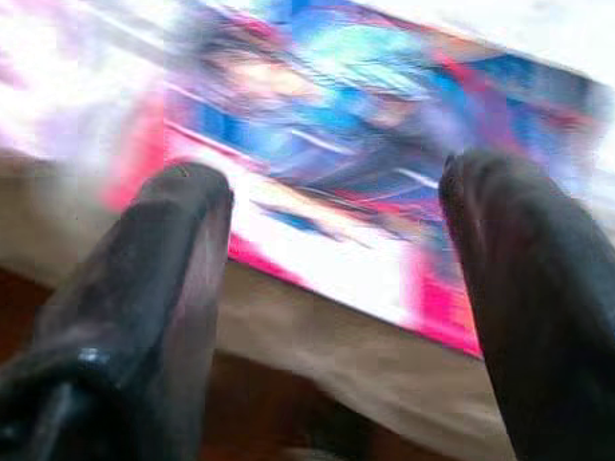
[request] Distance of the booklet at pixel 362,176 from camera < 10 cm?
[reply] no
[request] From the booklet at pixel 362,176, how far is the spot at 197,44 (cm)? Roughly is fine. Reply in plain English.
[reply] From the booklet at pixel 362,176 to the spot at 197,44 it is 12 cm.
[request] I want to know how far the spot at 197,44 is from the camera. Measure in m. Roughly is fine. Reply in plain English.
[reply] The camera is separated from the spot at 197,44 by 0.30 m.
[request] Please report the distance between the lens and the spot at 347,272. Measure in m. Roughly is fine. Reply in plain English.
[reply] The depth of the spot at 347,272 is 0.29 m.
